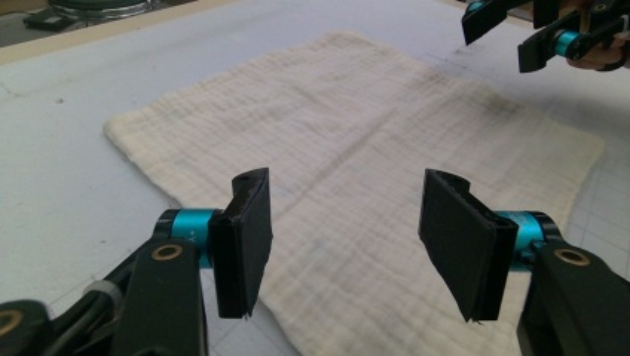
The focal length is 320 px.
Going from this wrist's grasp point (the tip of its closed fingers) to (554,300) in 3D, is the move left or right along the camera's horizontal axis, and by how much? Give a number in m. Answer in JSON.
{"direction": "right", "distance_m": 0.033}

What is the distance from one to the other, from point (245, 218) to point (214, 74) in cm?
29.1

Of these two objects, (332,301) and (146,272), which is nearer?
(146,272)

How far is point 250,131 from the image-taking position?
26.3cm

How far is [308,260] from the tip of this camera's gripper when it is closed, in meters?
0.079

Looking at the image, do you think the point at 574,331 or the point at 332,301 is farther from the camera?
the point at 332,301

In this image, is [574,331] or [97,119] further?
[97,119]

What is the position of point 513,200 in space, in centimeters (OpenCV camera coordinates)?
(14.1, 1.7, 22.6)

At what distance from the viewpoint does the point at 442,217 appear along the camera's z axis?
0.299 feet

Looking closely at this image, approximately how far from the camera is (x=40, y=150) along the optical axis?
22.8 centimetres

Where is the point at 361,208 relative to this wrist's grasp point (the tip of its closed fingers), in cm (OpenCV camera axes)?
(2.1, 1.4, 9.8)

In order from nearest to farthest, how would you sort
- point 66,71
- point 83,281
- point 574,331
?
1. point 574,331
2. point 83,281
3. point 66,71

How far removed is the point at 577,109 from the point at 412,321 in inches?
12.68

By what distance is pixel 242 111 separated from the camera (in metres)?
0.282

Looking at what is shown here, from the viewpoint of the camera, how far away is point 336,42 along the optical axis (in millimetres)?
409

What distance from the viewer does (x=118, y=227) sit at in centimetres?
18.6

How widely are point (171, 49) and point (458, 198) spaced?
0.375m

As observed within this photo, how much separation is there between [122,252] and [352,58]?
1.033ft

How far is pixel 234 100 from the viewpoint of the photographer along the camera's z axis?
0.967 feet

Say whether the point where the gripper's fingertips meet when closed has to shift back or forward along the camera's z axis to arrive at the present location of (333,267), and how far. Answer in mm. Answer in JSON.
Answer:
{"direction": "forward", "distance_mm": 65}

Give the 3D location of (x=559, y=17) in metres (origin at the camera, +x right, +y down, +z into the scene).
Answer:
(0.207, -0.135, 0.269)

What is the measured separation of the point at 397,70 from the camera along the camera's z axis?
14.42 inches

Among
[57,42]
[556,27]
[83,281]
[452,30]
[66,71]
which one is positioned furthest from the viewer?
[452,30]

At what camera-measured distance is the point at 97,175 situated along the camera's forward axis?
0.215 meters

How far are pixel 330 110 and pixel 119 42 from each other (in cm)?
26.3

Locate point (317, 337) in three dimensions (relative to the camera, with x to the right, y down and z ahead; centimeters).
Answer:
(0.2, 7.5, 15.0)

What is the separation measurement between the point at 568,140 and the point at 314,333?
28.8 centimetres
